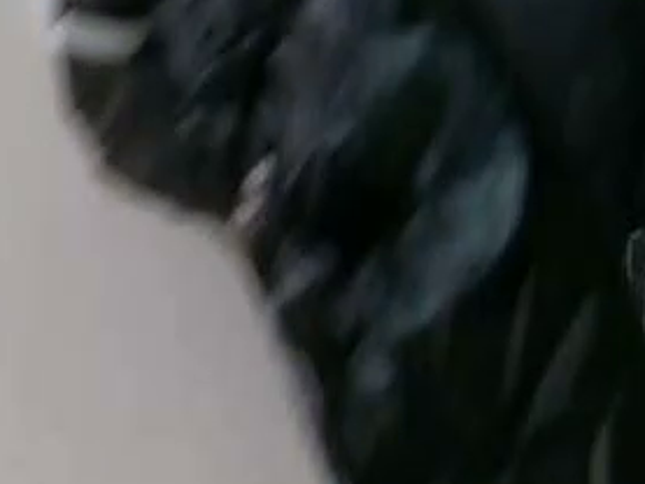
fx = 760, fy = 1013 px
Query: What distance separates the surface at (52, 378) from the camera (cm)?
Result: 30
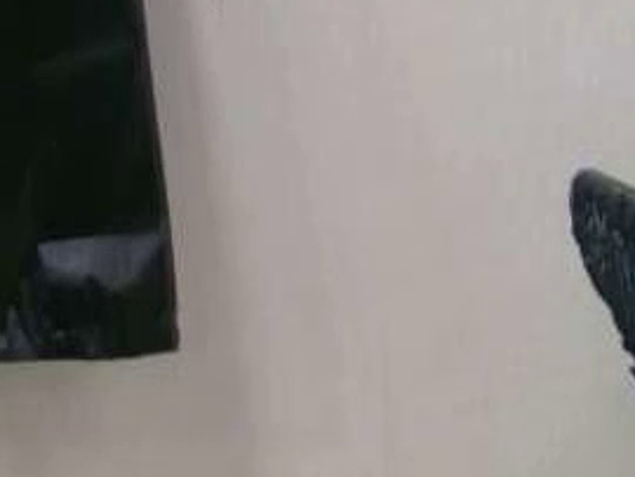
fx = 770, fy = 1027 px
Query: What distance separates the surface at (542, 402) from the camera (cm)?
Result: 65
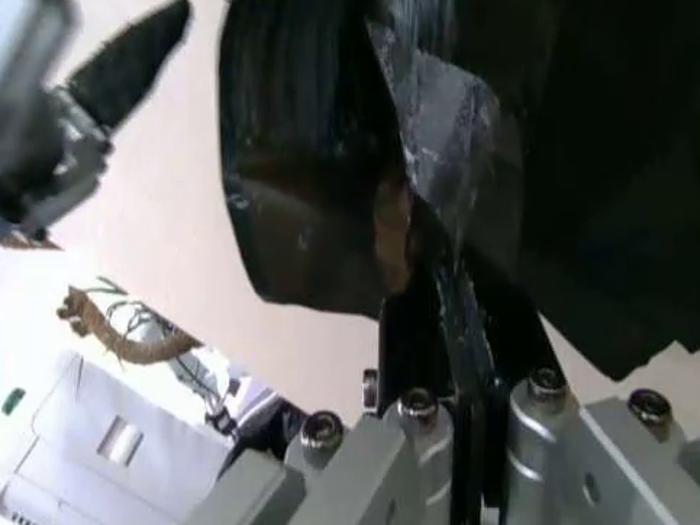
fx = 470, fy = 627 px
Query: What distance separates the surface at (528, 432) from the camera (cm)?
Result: 8
